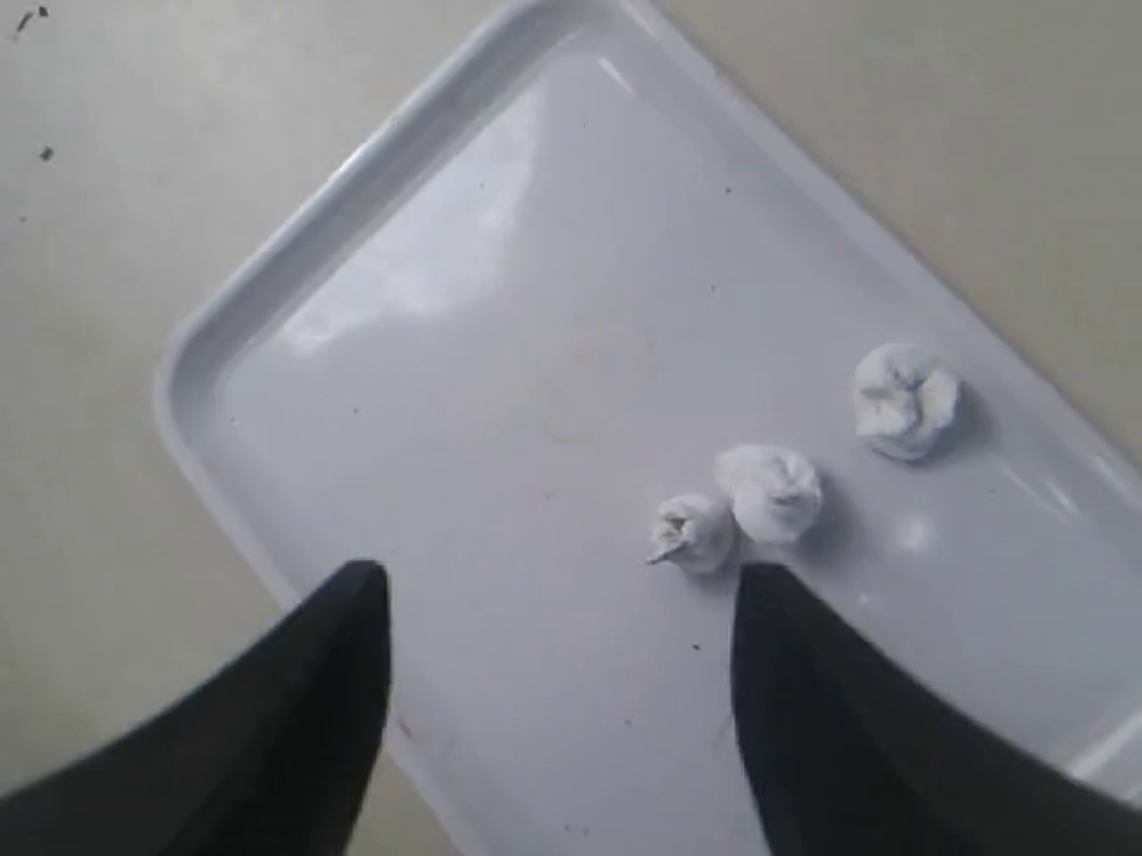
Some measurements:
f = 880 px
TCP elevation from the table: 0.123 m
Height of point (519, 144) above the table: 0.000 m
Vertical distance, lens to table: 0.241 m
